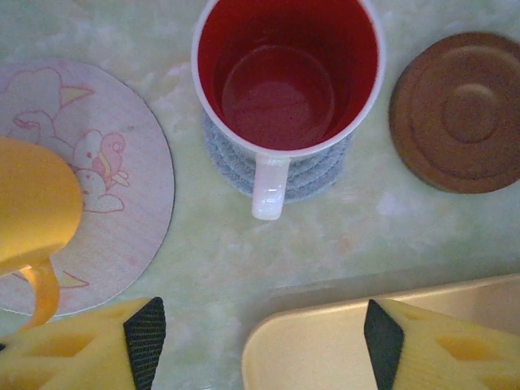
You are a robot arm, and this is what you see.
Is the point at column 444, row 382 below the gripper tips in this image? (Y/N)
Y
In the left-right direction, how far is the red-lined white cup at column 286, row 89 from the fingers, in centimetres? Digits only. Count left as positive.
-1.4
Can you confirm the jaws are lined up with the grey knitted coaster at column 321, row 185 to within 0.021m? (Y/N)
N
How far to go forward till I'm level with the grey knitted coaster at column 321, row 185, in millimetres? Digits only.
126
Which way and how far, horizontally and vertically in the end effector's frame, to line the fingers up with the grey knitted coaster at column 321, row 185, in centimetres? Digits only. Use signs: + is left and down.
(-3.8, 2.9)
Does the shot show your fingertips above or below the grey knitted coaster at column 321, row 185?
below
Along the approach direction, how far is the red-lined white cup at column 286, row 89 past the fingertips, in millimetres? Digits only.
156
